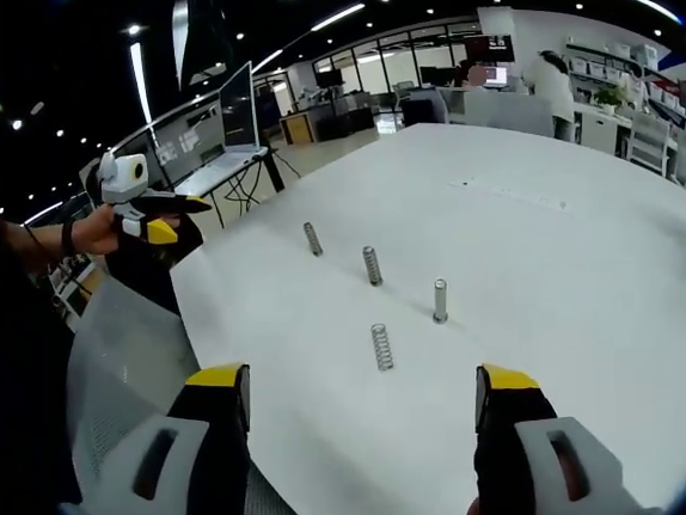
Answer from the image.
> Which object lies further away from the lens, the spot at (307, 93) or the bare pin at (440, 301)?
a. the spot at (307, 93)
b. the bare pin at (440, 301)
a
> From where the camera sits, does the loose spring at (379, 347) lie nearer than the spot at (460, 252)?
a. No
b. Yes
b
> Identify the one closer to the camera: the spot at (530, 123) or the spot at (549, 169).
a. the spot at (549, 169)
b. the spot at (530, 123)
a
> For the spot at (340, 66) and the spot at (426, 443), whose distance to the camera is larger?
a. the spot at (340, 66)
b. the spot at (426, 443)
a
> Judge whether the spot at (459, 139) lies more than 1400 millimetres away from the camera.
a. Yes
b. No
b
